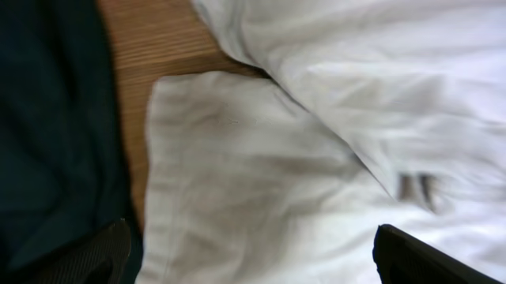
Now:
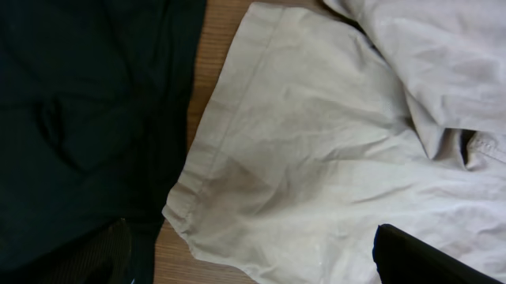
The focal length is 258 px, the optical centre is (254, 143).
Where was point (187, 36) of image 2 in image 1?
[107, 126]
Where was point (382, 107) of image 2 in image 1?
[329, 150]
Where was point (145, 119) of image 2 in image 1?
[88, 217]
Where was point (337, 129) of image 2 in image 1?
[288, 184]
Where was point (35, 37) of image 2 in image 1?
out of view
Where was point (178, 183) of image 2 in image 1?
[142, 270]
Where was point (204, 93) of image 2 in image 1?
[142, 174]
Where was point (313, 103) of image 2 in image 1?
[254, 164]
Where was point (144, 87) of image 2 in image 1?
[77, 187]
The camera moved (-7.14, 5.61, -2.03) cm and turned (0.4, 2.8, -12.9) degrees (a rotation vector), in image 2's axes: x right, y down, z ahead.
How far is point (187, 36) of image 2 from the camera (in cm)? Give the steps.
In image 1: (107, 126)
Lens distortion: small
Corrected for the turn = (107, 126) rotated by (-0.4, -2.8, 12.9) degrees = (98, 93)
Disparity in x = 98 - 187 = -89 px
Pixels from centre = 98 - 254 = -156 px
Depth = (focal length · move right - pixels from centre · move ahead) / disparity = (258 · (-7.14) - (-156) · (-2.03)) / (-89) = (-1842.12 - 316.68) / (-89) = -2158.8 / (-89) = 24.3 cm
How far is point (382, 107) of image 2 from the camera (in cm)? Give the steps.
In image 1: (329, 150)
Lens distortion: small
Corrected for the turn = (329, 150) rotated by (-0.4, -2.8, 12.9) degrees = (312, 167)
Disparity in x = 312 - 382 = -70 px
Pixels from centre = 312 - 254 = 58 px
Depth = (focal length · move right - pixels from centre · move ahead) / disparity = (258 · (-7.14) - 58 · (-2.03)) / (-70) = (-1842.12 - (-117.74)) / (-70) = -1724.38 / (-70) = 24.6 cm
